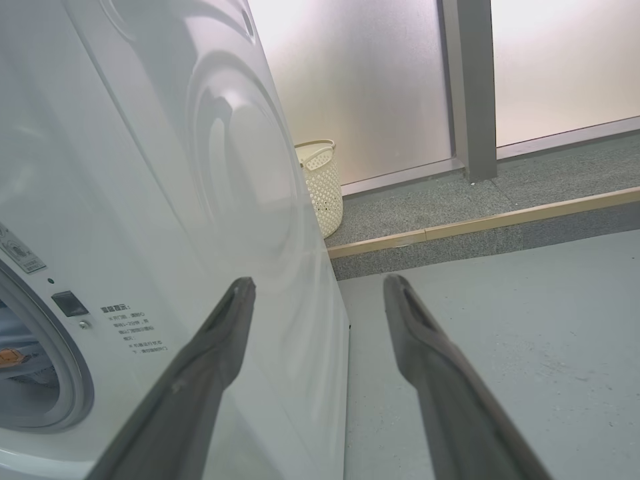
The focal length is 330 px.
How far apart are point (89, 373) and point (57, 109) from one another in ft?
0.824

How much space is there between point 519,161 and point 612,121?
30.9cm

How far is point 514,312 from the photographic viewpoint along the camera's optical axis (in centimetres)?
71.8

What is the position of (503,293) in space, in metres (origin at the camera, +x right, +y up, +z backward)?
(0.429, -0.127, -0.771)

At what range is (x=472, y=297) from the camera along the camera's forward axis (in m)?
0.789

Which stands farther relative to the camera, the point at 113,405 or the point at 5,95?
the point at 113,405

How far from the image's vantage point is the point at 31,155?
0.174 metres

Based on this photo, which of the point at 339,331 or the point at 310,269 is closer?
the point at 310,269

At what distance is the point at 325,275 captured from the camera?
64.8cm

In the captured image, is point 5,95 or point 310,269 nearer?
point 5,95

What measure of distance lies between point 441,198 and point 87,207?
0.978m

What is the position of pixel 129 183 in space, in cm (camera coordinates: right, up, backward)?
(-11.9, 3.6, -20.3)

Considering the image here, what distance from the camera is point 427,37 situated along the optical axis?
952 millimetres

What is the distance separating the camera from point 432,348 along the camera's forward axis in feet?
0.276

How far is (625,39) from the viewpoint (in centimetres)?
89.7

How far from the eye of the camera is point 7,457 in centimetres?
41.2

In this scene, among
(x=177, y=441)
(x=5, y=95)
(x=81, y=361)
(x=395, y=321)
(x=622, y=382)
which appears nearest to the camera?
(x=177, y=441)

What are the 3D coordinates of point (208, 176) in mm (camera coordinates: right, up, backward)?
(-98, 56, -287)

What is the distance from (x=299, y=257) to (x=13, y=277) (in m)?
0.332

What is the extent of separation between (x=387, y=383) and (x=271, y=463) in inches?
15.61

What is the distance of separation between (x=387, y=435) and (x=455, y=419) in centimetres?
59.5

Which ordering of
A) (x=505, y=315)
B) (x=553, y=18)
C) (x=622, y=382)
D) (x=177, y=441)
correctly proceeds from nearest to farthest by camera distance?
(x=177, y=441)
(x=622, y=382)
(x=505, y=315)
(x=553, y=18)

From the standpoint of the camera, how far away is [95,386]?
0.313 m
